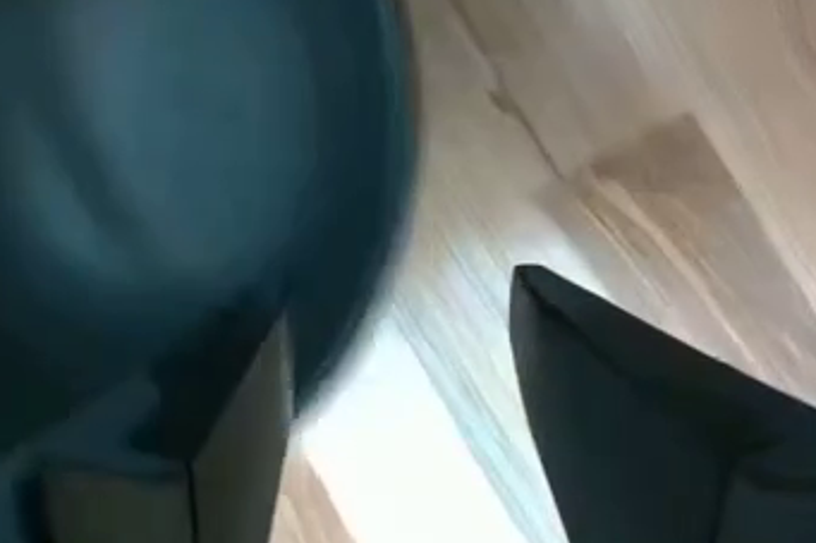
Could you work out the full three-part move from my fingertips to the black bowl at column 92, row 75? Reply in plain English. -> 2.8 inches left, 0.4 inches up and 3.9 inches forward in the hand's frame.
